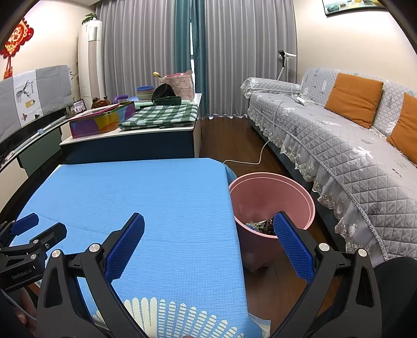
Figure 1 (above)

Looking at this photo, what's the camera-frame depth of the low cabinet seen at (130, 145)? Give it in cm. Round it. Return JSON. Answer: {"result_cm": 47}
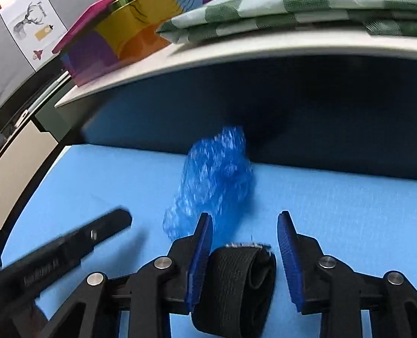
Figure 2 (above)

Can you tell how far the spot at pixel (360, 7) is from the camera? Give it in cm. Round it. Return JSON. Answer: {"result_cm": 8}
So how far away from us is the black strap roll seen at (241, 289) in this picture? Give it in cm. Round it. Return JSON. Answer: {"result_cm": 10}
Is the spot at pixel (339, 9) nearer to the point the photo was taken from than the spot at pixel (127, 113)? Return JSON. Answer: {"result": true}
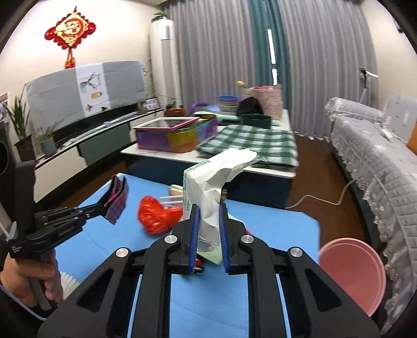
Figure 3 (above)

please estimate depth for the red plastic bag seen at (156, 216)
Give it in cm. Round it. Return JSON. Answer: {"result_cm": 32}
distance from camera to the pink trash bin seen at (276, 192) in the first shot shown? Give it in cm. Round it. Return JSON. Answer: {"result_cm": 49}
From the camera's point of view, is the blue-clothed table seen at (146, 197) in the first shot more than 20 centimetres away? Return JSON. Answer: {"result": true}
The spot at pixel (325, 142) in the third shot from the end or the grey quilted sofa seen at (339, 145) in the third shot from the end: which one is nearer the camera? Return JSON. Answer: {"result": "grey quilted sofa seen at (339, 145) in the third shot from the end"}
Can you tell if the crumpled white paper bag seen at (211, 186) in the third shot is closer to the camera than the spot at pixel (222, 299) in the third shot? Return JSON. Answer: {"result": true}
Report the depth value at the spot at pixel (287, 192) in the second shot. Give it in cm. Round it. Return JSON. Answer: {"result_cm": 16}
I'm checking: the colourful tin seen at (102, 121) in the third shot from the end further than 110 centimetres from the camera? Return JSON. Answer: {"result": false}
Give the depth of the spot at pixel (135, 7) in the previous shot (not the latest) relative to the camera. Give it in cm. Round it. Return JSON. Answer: {"result_cm": 18}
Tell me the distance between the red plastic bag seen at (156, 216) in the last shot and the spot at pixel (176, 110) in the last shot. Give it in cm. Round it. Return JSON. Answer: {"result_cm": 42}
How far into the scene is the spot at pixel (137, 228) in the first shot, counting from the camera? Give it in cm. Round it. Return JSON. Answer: {"result_cm": 10}
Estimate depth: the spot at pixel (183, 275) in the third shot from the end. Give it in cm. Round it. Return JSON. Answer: {"result_cm": 20}
